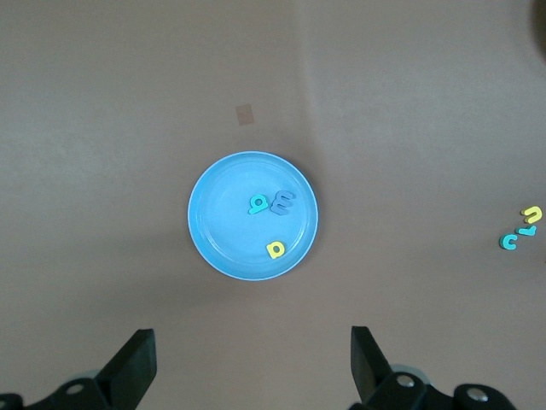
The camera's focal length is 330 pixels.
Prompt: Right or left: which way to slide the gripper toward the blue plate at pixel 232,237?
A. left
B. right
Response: A

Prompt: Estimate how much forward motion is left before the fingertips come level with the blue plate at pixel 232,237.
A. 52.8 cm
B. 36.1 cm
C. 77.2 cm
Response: B

